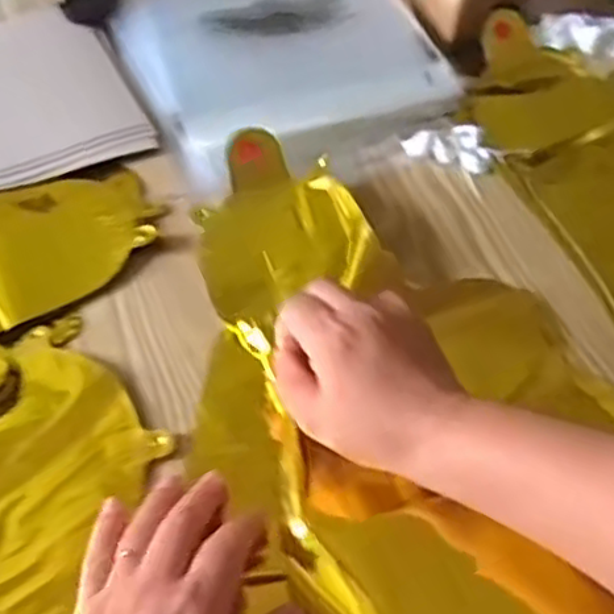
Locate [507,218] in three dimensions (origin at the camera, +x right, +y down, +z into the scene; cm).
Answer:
(13.5, -6.0, 56.3)

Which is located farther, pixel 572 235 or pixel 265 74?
pixel 265 74

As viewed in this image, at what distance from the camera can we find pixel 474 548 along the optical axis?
1.422ft

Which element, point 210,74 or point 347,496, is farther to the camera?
point 210,74

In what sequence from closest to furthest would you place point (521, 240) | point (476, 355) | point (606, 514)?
point (606, 514), point (476, 355), point (521, 240)

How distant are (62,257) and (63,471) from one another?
152 mm

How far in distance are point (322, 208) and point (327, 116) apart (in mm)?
93

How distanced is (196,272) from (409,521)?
0.669ft

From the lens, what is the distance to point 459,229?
0.558 m

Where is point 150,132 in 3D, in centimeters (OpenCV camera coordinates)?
(-11.5, -12.9, 60.1)

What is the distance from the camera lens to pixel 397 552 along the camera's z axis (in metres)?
0.434

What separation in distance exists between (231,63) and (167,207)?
0.478ft

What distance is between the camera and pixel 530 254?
1.786 ft

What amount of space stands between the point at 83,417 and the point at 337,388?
14.7 centimetres

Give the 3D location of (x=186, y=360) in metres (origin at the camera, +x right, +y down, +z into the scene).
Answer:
(-0.072, 0.032, 0.492)

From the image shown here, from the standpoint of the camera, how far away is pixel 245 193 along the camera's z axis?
0.560 metres

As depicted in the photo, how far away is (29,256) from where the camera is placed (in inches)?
20.94

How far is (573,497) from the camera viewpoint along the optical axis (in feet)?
1.154

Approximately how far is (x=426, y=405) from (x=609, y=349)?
0.514 ft

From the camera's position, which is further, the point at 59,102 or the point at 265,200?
the point at 59,102

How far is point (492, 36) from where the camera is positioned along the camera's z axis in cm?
65.8

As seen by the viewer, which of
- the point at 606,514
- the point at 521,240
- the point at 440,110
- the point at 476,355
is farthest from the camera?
the point at 440,110

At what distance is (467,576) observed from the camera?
16.96 inches
